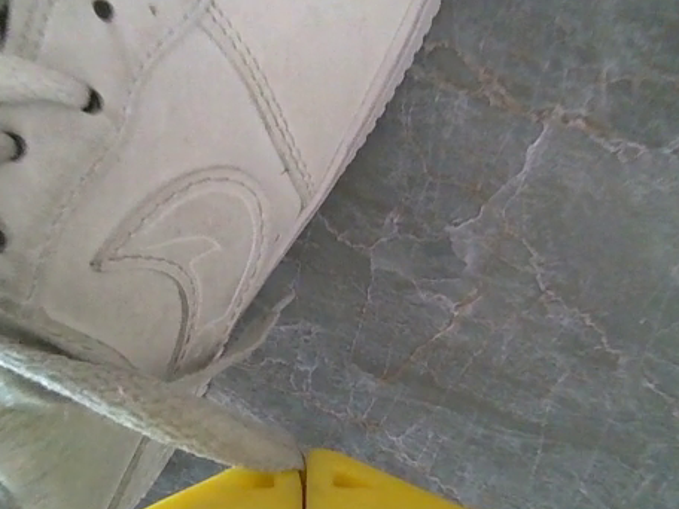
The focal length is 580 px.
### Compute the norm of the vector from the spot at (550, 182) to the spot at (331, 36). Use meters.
About 0.084 meters

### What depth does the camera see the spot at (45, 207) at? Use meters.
About 0.080 meters

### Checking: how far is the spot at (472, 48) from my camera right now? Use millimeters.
About 158 millimeters

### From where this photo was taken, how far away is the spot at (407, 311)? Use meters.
About 0.178 meters

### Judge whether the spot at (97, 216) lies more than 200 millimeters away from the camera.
No

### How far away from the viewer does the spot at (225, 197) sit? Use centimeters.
About 10.6 centimeters

